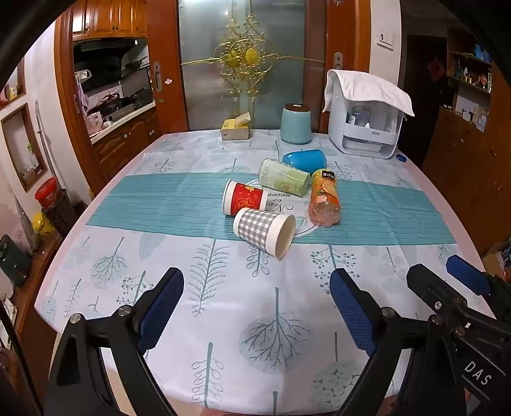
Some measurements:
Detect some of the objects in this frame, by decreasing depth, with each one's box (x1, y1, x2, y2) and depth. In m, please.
yellow tissue box: [220, 113, 250, 140], 0.660 m
teal canister: [280, 103, 312, 145], 0.618 m
white plastic storage box: [324, 70, 414, 158], 0.513 m
blue cup: [282, 149, 327, 174], 0.464 m
white cloth: [323, 69, 414, 116], 0.436 m
light green paper cup: [258, 158, 309, 197], 0.416 m
red paper cup: [222, 180, 268, 215], 0.349 m
orange juice bottle: [308, 169, 340, 227], 0.340 m
checkered paper cup: [233, 208, 295, 260], 0.279 m

